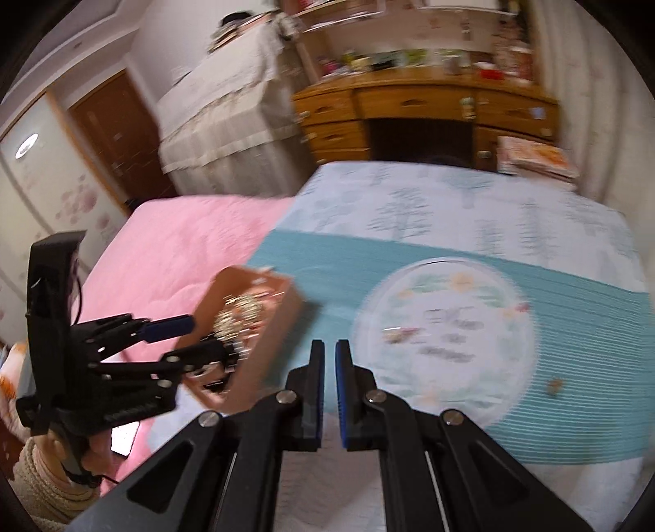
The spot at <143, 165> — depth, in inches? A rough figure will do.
The distance from the camera to the spot at <143, 165> is 88in.
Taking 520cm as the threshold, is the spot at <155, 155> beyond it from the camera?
no
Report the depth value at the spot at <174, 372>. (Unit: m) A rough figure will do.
Looking through the camera, the spot at <174, 372> is about 0.13m away.
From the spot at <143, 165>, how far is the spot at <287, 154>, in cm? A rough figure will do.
Going straight from the spot at <143, 165> to the spot at <287, 154> covers 244cm.
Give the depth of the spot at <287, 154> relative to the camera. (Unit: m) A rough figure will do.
The range from the camera to the spot at <287, 154> is 1.24m.
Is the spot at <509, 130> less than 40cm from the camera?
no
